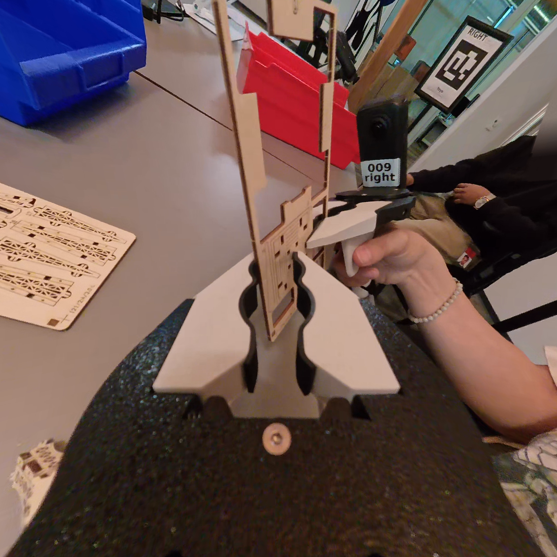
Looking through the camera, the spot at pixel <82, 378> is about 137 millimeters away.
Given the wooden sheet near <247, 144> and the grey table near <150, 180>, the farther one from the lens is the grey table.
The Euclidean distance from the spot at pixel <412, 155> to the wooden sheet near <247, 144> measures 5619 millimeters.
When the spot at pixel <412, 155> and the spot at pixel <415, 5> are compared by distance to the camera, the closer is the spot at pixel <415, 5>.
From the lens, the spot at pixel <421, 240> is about 259 millimeters away.
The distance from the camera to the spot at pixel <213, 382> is 65 millimeters.
